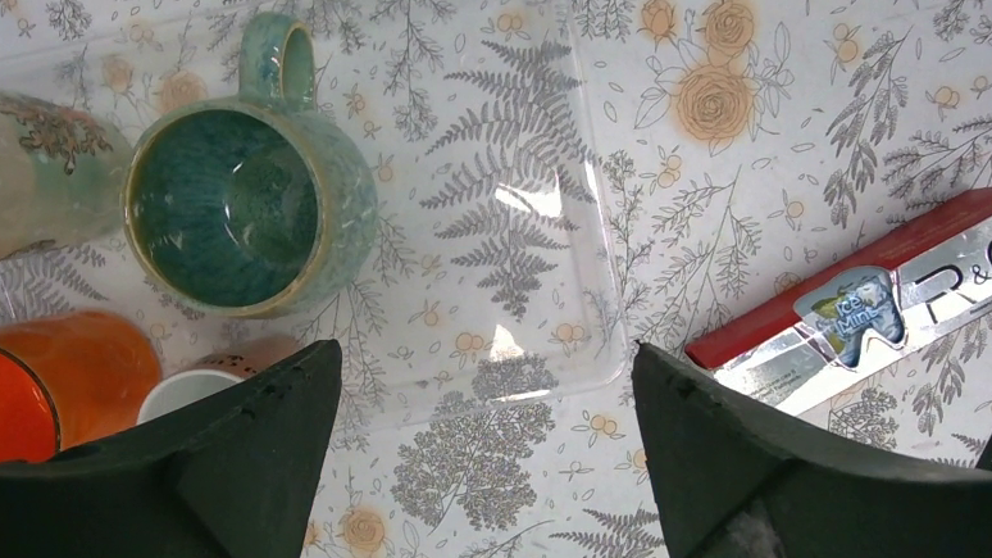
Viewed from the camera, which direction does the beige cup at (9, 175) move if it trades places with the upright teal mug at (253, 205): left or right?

Right

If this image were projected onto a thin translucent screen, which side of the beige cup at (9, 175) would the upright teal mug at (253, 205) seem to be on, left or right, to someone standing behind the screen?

Left

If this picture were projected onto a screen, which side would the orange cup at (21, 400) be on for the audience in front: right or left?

Left

